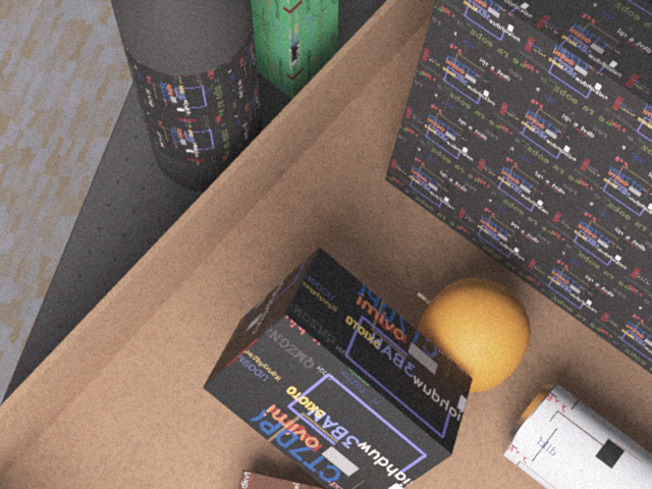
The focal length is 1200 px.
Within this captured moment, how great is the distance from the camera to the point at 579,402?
699mm

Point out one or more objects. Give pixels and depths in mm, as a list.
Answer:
- box (341, 381): 630 mm

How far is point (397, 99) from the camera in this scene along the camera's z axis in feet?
2.713

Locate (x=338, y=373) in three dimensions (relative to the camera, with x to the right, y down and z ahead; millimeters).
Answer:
(7, 68, 628)

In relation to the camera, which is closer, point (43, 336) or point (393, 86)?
point (43, 336)

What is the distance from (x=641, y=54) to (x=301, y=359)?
0.235m

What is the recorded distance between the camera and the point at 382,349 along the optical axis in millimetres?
651

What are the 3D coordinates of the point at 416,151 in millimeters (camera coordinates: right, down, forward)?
(56, -58, 747)

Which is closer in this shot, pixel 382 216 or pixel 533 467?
pixel 533 467

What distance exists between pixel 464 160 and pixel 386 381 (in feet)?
0.517

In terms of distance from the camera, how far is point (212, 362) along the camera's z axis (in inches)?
29.63

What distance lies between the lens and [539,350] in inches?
29.78

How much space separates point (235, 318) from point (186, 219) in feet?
0.278

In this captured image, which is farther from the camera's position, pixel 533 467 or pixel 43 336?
pixel 43 336

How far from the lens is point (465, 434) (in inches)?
28.95

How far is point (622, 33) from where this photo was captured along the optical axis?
61.4 cm

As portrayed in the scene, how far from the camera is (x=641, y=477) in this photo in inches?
26.48

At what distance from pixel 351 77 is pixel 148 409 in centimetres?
25.4
